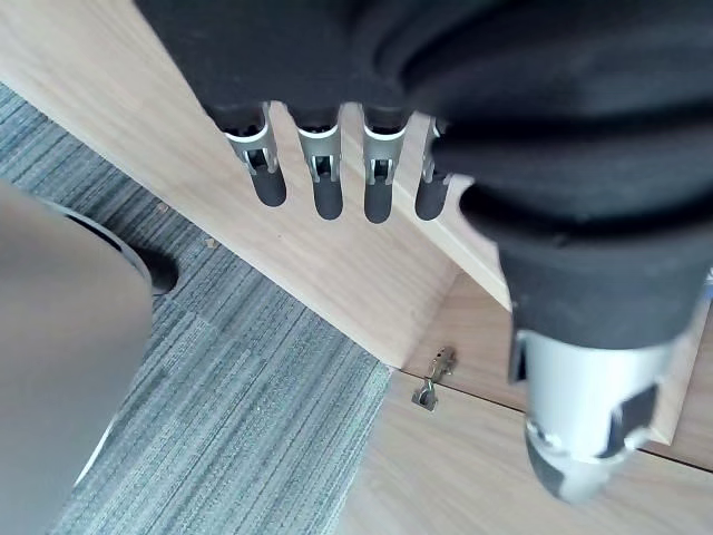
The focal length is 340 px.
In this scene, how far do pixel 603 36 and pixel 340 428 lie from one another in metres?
0.68

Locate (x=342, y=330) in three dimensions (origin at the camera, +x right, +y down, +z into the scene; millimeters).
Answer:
(-45, 100, 631)

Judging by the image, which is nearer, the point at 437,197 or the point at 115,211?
the point at 437,197

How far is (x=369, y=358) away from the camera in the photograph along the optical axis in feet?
2.20

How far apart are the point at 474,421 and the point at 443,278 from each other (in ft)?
0.97

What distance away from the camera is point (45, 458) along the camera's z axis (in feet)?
0.53

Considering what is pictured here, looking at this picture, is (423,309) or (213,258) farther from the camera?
(423,309)

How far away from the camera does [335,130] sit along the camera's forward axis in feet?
0.44

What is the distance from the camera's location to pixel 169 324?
535 millimetres

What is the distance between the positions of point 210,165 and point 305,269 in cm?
21.0

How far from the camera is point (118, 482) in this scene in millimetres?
495

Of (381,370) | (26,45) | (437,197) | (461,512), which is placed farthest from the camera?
(381,370)

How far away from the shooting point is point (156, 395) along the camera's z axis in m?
0.52

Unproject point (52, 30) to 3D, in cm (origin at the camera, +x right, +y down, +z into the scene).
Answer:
(-41.2, -32.3, 43.3)

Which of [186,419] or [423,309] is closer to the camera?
[186,419]

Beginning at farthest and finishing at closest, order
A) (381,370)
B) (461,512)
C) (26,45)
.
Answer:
(381,370), (26,45), (461,512)

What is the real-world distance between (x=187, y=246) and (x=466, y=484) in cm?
52.7

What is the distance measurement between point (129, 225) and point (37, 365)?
43.8 cm

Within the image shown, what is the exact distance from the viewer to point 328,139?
0.449ft

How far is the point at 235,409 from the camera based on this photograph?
56.6 cm

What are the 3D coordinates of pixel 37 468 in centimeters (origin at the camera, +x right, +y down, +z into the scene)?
(-15.5, 9.1, 15.6)

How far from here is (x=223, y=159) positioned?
0.51 metres

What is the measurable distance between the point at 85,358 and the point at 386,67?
0.21 m
